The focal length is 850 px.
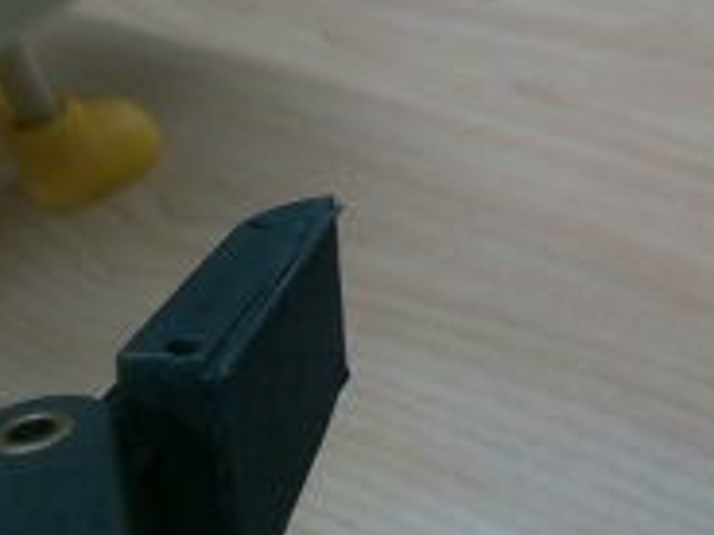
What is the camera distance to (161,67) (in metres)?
0.36

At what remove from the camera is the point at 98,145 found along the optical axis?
304 mm

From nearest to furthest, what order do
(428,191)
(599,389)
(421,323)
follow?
(599,389)
(421,323)
(428,191)

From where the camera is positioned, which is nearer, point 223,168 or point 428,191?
point 428,191

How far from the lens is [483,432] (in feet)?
0.70

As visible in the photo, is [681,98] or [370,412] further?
[681,98]

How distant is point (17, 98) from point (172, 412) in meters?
0.25

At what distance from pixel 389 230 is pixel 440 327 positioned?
0.04m

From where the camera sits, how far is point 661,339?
0.722 feet

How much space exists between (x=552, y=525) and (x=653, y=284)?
0.08m

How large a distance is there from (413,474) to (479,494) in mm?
17

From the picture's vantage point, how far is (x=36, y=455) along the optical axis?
69 millimetres

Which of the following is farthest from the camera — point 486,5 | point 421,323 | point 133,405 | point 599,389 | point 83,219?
point 486,5

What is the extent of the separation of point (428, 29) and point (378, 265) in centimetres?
12.8

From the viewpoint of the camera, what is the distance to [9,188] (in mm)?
319

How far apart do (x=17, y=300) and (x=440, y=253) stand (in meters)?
0.13

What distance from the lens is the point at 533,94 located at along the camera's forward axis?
11.83 inches

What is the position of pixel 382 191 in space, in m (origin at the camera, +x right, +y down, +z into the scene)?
(0.009, -0.025, 0.281)

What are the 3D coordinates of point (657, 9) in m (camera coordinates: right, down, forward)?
(0.122, -0.105, 0.322)

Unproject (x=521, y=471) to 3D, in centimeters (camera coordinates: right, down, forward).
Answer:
(4.0, 4.9, 20.5)

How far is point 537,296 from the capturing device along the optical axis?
0.24m

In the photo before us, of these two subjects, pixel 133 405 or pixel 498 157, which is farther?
pixel 498 157

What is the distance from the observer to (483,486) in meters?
0.20
